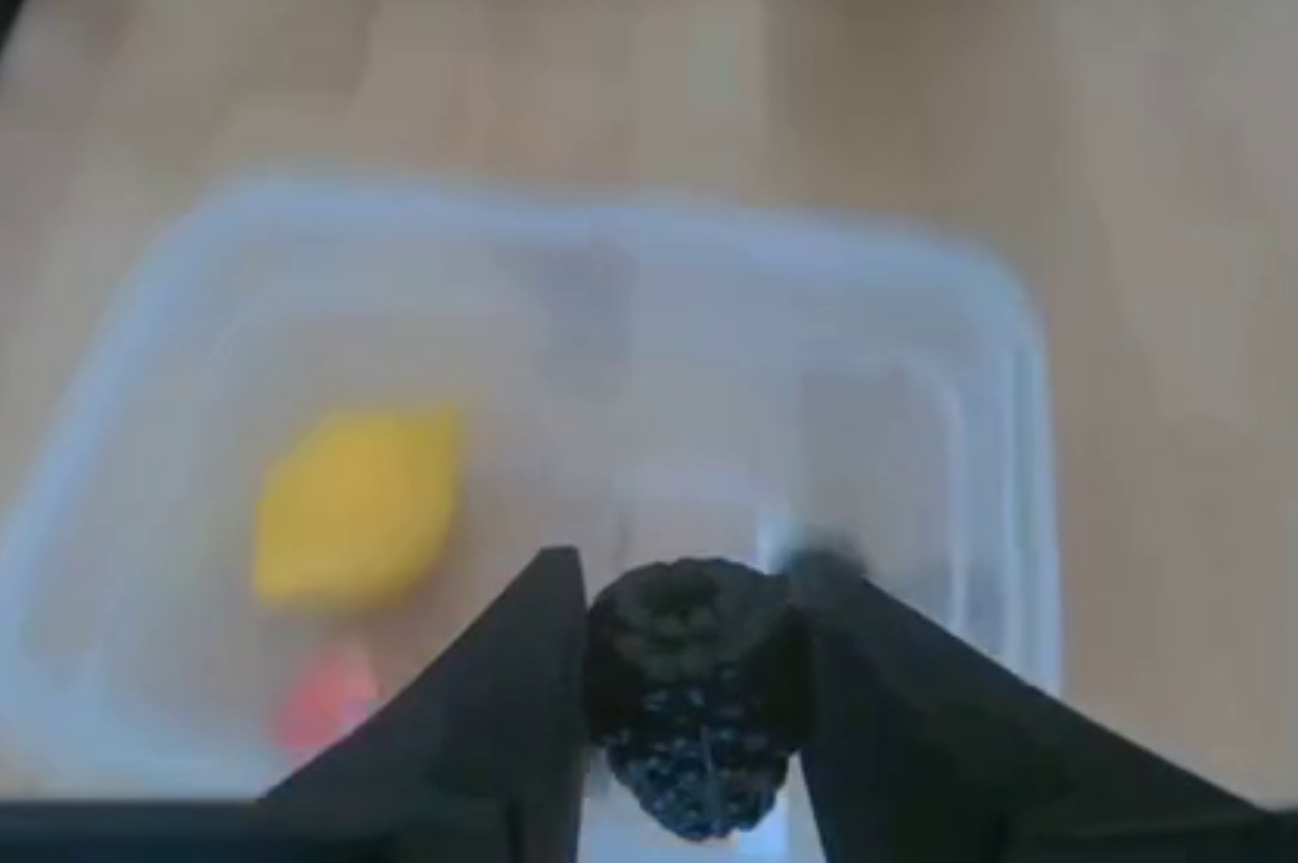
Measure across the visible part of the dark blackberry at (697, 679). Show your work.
Actual size ~ 2.7 cm
Endpoints: (697, 560), (697, 839)
Apparent size = 839 - 560 = 279 px
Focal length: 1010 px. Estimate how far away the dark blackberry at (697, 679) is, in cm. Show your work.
Depth = focal length * actual size / apparent size = 1010 * 2.7 / 279 = 9.8 cm
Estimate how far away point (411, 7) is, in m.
0.38
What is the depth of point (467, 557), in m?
0.26
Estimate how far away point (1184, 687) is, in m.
0.24
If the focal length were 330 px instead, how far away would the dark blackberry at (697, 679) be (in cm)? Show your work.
Depth = focal length * actual size / apparent size = 330 * 2.7 / 279 = 3.2 cm
